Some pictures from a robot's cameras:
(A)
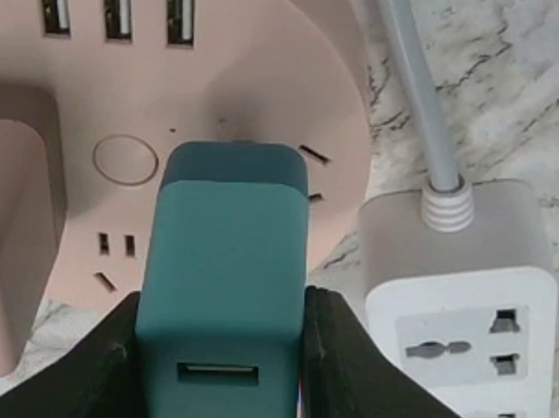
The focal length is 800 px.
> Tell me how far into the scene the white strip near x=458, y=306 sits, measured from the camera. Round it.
~20 centimeters
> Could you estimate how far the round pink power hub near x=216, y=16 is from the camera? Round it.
~15 centimeters
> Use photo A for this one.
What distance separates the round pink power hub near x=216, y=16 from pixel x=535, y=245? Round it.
~10 centimeters
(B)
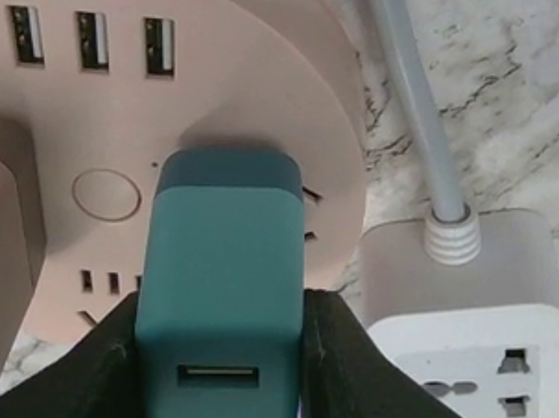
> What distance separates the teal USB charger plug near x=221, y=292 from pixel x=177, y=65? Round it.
~4 centimeters
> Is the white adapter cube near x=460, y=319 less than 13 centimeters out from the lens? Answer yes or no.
No
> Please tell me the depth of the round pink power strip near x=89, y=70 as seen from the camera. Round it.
~14 centimeters
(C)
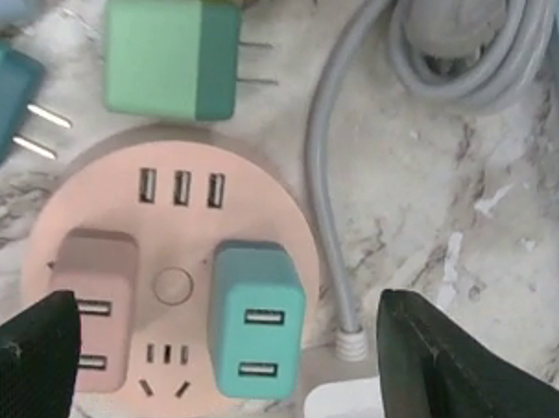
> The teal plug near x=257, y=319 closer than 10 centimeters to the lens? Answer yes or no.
No
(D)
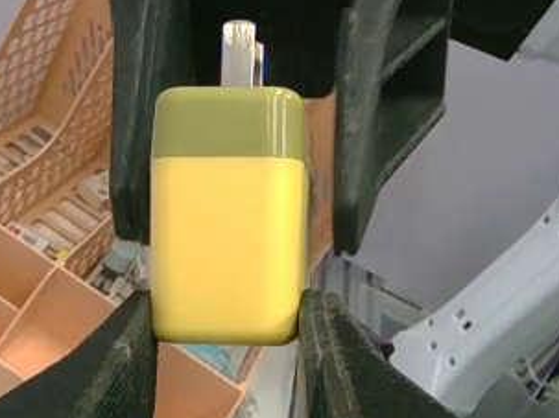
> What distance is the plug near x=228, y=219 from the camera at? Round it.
~13 centimeters
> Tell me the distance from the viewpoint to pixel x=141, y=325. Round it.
~12 centimeters
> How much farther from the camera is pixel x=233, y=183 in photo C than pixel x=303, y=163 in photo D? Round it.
14 centimeters
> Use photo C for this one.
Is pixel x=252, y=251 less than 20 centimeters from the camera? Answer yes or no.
No
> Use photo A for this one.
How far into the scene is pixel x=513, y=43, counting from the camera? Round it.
~19 centimeters
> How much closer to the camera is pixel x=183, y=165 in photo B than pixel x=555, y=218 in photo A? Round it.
8 centimeters
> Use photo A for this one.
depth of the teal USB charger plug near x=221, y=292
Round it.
~12 centimeters
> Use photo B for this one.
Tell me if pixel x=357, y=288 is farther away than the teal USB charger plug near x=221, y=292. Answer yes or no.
Yes
